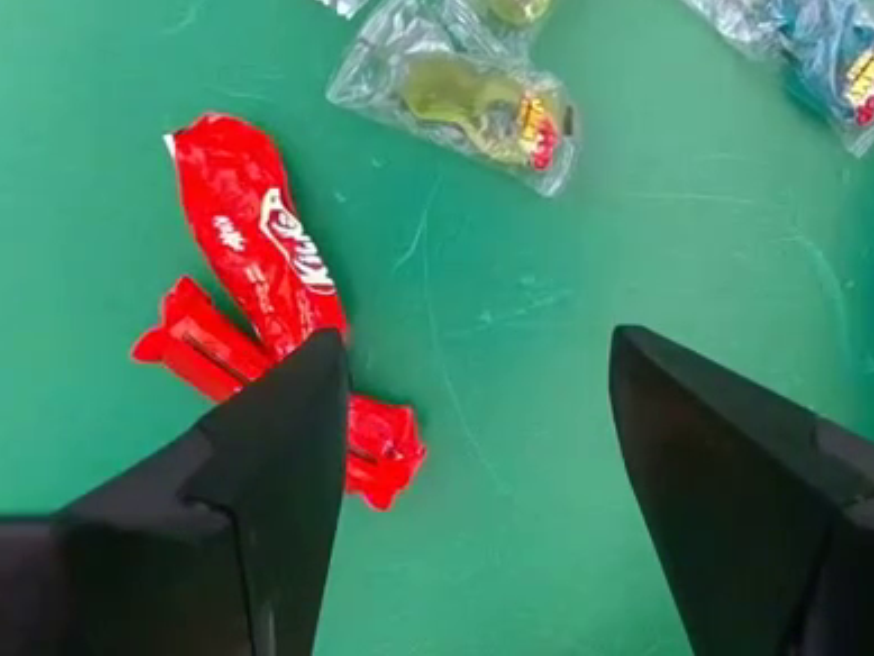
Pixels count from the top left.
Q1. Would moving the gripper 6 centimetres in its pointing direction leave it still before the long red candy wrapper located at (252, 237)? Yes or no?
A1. Yes.

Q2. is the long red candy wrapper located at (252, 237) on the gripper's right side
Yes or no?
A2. No.

